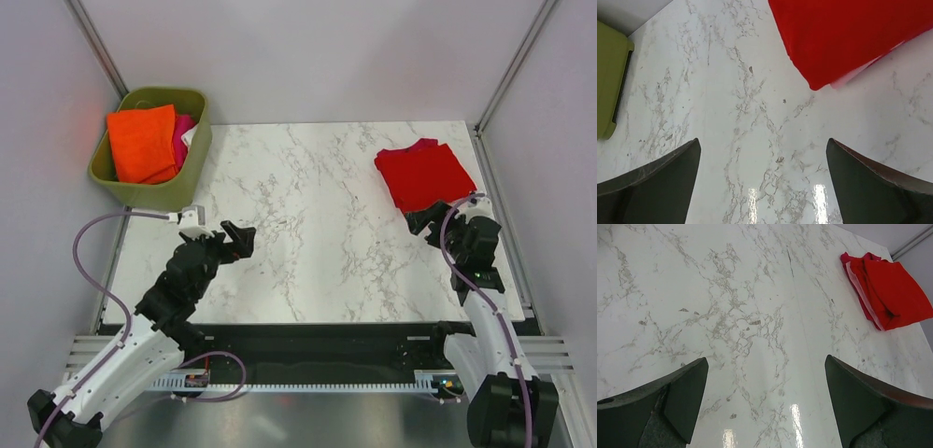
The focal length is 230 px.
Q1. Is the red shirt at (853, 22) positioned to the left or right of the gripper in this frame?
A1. right

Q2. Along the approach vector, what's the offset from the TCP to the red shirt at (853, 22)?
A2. 12.7 cm

